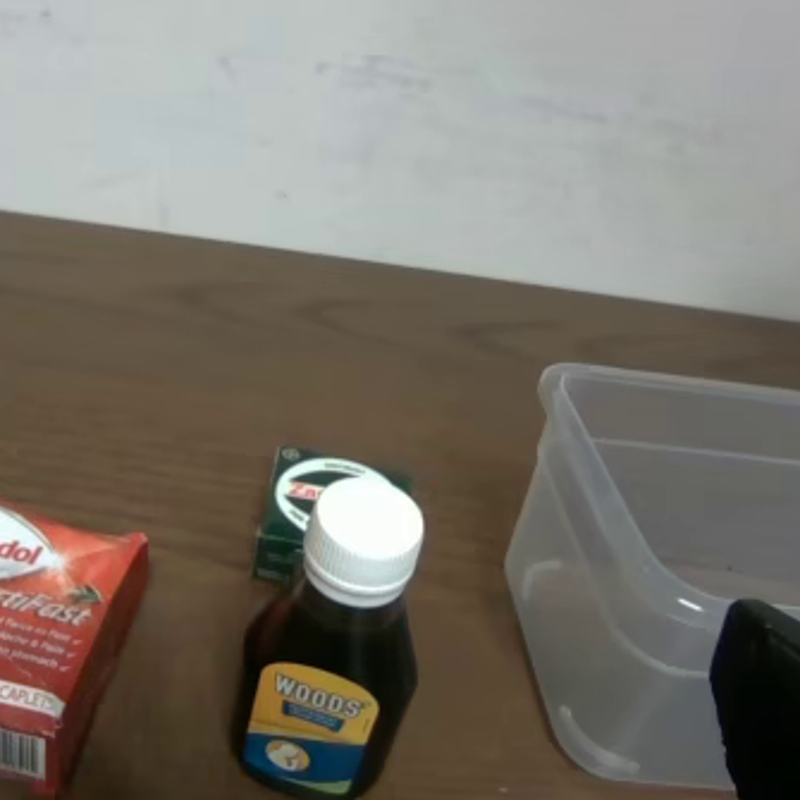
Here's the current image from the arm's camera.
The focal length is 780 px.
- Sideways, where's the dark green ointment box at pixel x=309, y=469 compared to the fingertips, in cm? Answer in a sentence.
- Lining my fingers up with the dark green ointment box takes a sideways move of 0.9 cm left.
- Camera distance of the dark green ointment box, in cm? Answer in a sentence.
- The dark green ointment box has a depth from the camera of 34.4 cm.
